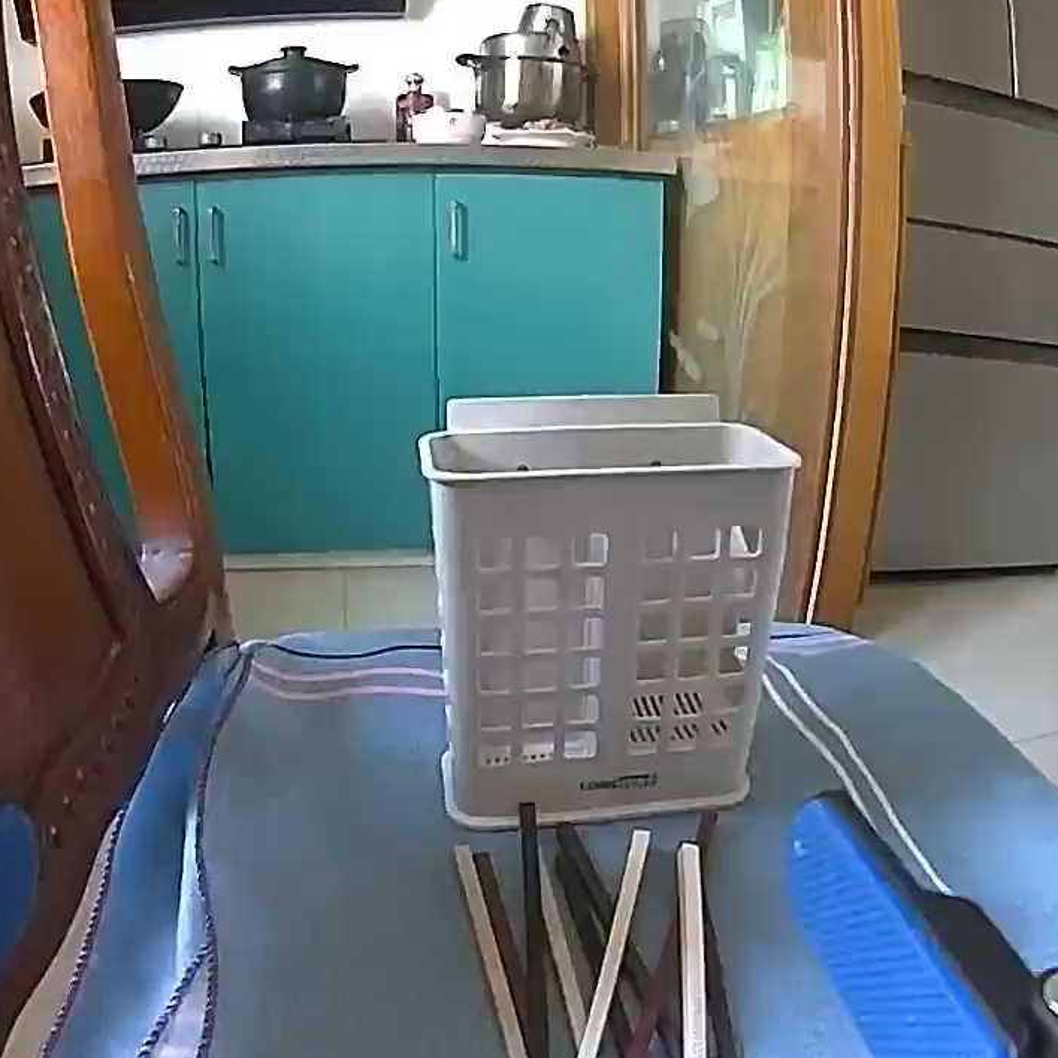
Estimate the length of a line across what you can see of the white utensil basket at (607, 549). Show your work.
Actual size ~ 13.7 cm
Edges: (442, 616), (776, 592)
Apparent size = sqrt((776 - 442)**2 + (616 - 592)**2) = 335 px
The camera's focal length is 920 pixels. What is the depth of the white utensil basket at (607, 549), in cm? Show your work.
Depth = focal length * actual size / apparent size = 920 * 13.7 / 335 = 37.6 cm
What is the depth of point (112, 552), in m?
0.348
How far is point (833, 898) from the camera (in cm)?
9.7
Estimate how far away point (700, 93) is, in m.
1.423
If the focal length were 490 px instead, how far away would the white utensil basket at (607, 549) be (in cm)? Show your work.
Depth = focal length * actual size / apparent size = 490 * 13.7 / 335 = 20.0 cm
